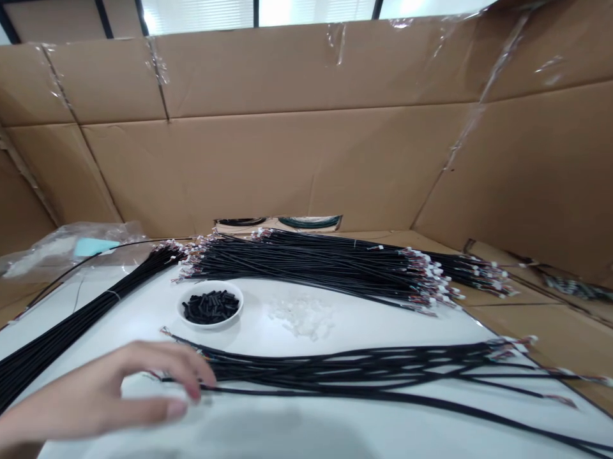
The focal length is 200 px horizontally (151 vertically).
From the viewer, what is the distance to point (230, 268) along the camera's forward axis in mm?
443

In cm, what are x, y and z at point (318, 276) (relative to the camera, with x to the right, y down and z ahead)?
(2.1, 13.7, 47.8)

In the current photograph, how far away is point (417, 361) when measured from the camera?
35.2 centimetres

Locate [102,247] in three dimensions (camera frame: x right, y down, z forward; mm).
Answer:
(-521, 64, 389)

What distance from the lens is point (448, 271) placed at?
0.56 meters

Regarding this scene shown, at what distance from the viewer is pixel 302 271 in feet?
1.57

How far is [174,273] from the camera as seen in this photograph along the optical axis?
0.41 m

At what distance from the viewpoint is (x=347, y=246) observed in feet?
1.91

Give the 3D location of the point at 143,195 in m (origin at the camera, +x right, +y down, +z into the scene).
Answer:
(-0.453, -0.133, 0.462)

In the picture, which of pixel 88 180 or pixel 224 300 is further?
pixel 88 180

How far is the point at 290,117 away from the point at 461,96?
370mm

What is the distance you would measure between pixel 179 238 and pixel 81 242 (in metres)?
0.26

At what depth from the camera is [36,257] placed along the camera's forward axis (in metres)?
0.33

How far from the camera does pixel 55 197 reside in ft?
1.26

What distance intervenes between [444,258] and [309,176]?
40.2 centimetres

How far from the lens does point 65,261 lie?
346mm

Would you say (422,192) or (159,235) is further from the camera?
(422,192)

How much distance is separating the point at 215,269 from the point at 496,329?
50.0 centimetres

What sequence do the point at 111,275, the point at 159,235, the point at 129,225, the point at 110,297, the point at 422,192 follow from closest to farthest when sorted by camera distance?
the point at 110,297 → the point at 111,275 → the point at 129,225 → the point at 159,235 → the point at 422,192

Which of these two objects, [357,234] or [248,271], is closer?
[248,271]

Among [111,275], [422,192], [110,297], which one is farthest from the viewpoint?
[422,192]

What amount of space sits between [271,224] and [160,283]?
0.47 metres

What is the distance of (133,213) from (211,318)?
1.568 ft
